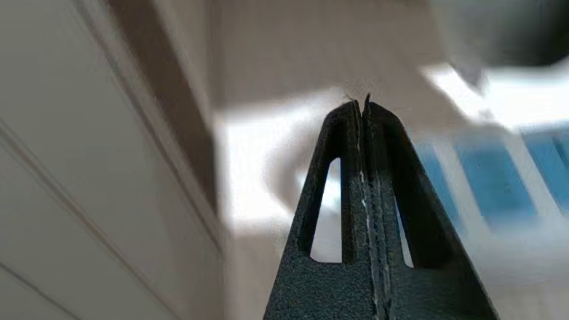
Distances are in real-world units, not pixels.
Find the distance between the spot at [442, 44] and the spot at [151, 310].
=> 0.693 metres
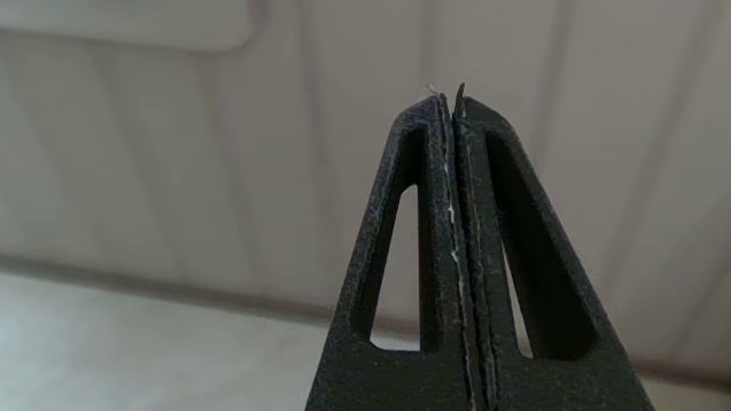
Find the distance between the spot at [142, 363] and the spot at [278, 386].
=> 0.215 metres
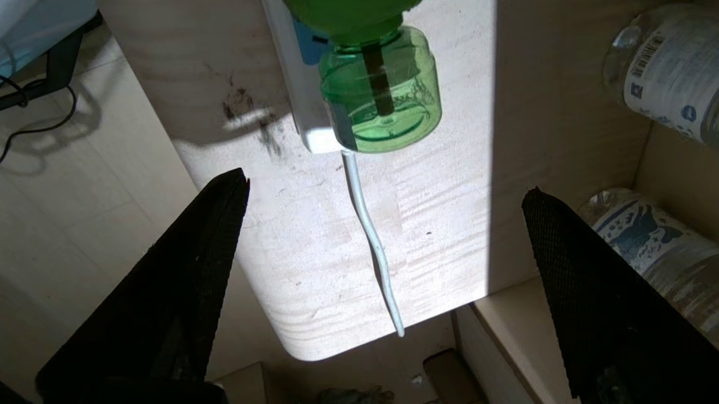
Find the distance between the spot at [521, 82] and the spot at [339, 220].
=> 0.160 metres
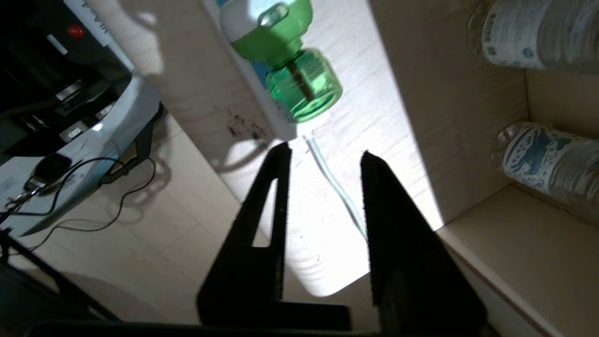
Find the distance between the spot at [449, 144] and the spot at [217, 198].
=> 1.009 metres
